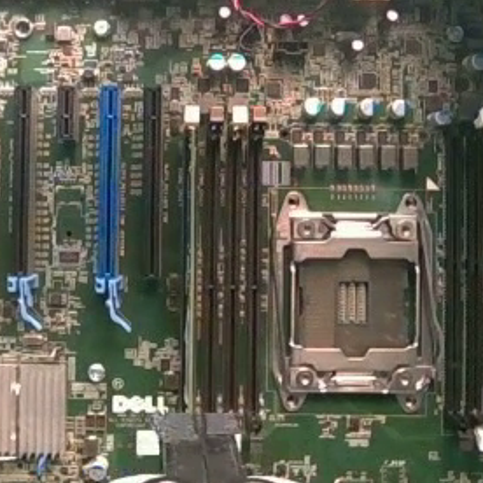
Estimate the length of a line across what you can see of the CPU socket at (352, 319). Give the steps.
Actual span: about 8.4 cm
Opposite edges: (351, 393), (354, 215)
Apparent span = sqrt((354 - 351)^2 + (393 - 215)^2) = 178 px
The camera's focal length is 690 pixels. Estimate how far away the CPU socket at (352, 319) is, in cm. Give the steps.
Depth = focal length * actual span / apparent span = 690 * 8.4 / 178 = 32.6 cm
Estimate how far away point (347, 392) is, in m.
0.324
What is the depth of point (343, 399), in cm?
32.9
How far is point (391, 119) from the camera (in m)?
0.333
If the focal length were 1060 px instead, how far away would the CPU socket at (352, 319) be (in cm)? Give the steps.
Depth = focal length * actual span / apparent span = 1060 * 8.4 / 178 = 50.0 cm
